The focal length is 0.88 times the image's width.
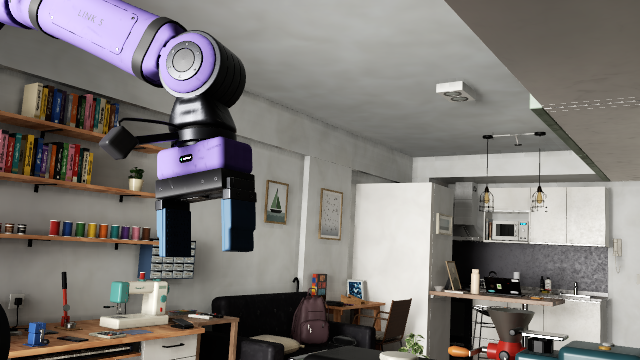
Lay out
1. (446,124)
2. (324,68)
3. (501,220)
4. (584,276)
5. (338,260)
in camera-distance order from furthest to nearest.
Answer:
1. (501,220)
2. (584,276)
3. (338,260)
4. (446,124)
5. (324,68)

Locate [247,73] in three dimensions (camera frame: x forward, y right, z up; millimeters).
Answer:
(4364, -559, 821)

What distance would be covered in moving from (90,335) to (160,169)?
2.788 m

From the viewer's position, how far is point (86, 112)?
3451mm

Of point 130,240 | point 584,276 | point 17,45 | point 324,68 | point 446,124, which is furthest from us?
point 584,276

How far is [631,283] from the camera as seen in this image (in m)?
6.767

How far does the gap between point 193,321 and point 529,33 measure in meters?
3.453

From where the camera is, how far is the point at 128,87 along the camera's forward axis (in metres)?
3.839

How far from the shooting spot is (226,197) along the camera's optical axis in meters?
0.559

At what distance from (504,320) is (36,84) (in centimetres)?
289.5

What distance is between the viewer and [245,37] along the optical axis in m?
3.607

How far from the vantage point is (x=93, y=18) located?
2.133 feet

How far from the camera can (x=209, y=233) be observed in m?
4.547

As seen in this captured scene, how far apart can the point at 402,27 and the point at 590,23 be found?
2927 millimetres

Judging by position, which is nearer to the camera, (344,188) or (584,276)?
(344,188)

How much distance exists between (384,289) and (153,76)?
5.778 metres

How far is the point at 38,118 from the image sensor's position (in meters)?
3.206

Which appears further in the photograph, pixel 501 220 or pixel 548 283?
pixel 501 220

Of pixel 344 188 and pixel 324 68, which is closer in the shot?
pixel 324 68

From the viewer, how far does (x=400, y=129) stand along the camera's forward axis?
604.4 centimetres

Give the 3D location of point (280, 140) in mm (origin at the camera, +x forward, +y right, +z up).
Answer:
(5253, -366, 366)

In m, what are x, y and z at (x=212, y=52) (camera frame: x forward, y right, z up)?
(0.587, -0.111, 0.132)

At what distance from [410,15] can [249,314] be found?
8.759 ft
